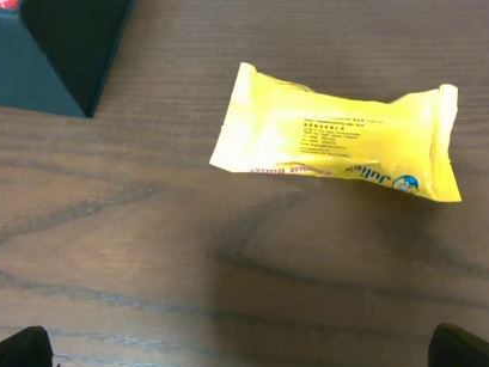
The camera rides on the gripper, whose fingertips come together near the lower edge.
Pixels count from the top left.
[request] Would you need to slide right to line up with the yellow packet at (298, 132)? Answer in JSON.
[reply] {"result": true}
[request] How would you describe where the box at (20, 55) is, relative to the fingers, on all three gripper axes (inches)? Answer in JSON. Use signs: + is left and up and forward.
[reply] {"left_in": 4.1, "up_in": 2.5, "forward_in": 5.1}
[request] How far forward is the yellow packet at (298, 132), measured from the fingertips along where the gripper points (inches)? Answer in JSON.
[reply] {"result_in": 5.1}
